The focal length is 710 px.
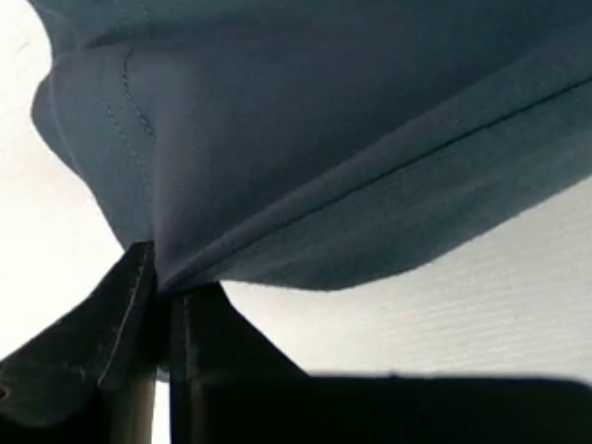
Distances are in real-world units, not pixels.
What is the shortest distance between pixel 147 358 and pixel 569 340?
6.09 inches

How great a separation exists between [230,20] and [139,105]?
3.0cm

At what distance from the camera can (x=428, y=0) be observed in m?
0.15

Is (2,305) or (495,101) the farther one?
(2,305)

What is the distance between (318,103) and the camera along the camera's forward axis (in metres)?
0.15

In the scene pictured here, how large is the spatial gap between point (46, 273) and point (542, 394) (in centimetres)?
22.8

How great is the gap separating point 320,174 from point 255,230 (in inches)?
0.78

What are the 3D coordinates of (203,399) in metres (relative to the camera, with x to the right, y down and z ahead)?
(-0.005, 0.009, 0.035)

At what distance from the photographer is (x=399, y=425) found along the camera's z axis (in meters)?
0.03

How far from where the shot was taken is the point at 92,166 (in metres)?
0.19

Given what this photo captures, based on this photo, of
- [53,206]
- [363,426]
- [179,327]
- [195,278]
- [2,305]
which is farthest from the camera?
[2,305]

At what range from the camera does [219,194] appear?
148 millimetres

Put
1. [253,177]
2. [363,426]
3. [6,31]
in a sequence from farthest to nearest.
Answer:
[6,31], [253,177], [363,426]

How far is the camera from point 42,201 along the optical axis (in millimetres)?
224

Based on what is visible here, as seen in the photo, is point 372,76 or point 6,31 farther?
point 6,31

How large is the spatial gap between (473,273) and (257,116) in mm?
85

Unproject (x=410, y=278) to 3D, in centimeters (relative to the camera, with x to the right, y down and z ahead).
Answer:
(3.2, 1.6, 21.0)

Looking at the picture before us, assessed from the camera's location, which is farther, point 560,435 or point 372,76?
point 372,76

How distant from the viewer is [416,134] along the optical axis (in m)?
0.14

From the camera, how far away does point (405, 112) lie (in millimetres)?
150

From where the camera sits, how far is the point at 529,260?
19.9cm

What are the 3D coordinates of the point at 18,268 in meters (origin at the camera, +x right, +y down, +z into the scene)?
(-0.099, 0.017, 0.243)

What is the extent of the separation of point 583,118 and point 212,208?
0.07 meters
